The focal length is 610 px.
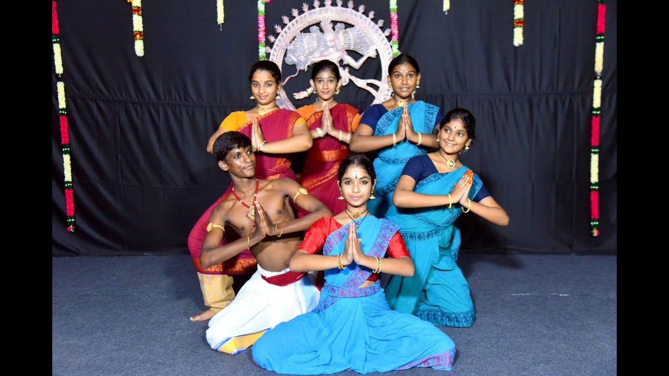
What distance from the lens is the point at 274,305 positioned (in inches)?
131

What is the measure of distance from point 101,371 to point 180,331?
578 mm

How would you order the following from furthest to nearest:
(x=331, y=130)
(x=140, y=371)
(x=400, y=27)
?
(x=400, y=27), (x=331, y=130), (x=140, y=371)

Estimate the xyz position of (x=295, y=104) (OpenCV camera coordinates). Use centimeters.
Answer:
(-32, -69, 502)

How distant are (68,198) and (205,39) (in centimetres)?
178

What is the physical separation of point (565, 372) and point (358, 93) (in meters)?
2.86

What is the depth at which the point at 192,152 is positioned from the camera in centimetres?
518

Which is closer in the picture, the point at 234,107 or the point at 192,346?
the point at 192,346

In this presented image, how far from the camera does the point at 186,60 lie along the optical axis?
201 inches

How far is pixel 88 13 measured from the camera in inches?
200

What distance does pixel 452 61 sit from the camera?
5047 mm

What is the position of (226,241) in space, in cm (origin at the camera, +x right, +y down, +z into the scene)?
(-68, 33, 379)

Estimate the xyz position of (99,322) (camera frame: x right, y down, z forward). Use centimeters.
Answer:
(-140, 80, 362)

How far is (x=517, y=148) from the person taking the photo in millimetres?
5141

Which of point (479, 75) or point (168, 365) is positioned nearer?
point (168, 365)

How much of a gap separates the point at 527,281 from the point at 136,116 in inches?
135

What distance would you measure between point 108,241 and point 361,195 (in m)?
3.16

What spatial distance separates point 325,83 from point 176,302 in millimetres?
1727

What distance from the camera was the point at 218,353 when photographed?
315 centimetres

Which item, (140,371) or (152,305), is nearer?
(140,371)

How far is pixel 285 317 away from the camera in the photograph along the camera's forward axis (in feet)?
11.0

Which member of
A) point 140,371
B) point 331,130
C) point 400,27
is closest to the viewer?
point 140,371

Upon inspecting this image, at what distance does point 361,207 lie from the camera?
9.84 ft
